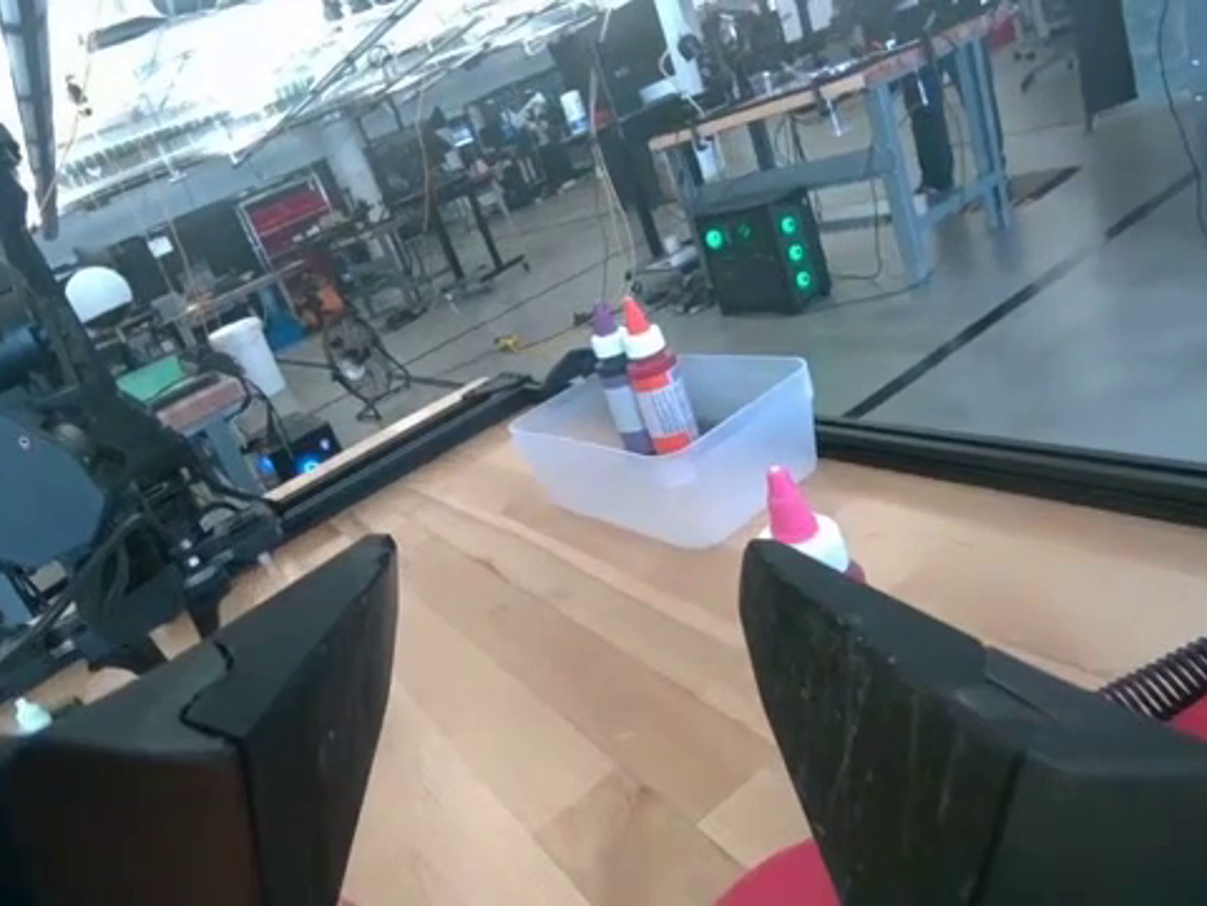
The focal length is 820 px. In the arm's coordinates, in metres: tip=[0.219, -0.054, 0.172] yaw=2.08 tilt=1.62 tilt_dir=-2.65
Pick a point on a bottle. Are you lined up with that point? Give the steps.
Bottle: pixel (655, 366)
Spot straight below the gripper: below the picture
Gap right in the picture ≈ 0.059 m
Gap up in the picture ≈ 0.390 m
Picture right, in the arm's axes = (cos(yaw), sin(yaw)) = (cos(2.08), sin(2.08)) = (-0.487, 0.873)
Picture up, in the arm's axes = (-sin(yaw), cos(yaw)) = (-0.873, -0.487)
Move = gap right × picture right + gap up × picture up = 0.059 × (-0.487, 0.873) + 0.390 × (-0.873, -0.487) = (-0.369, -0.138) m
Goal = tip + move = (0.219, -0.054) + (-0.369, -0.138) = (-0.150, -0.192) m
Distance to move = √((-0.369)² + (-0.138)²) = 0.394 m
Lined up (within 0.02 m)? 0.394 ≥ 0.02, so no
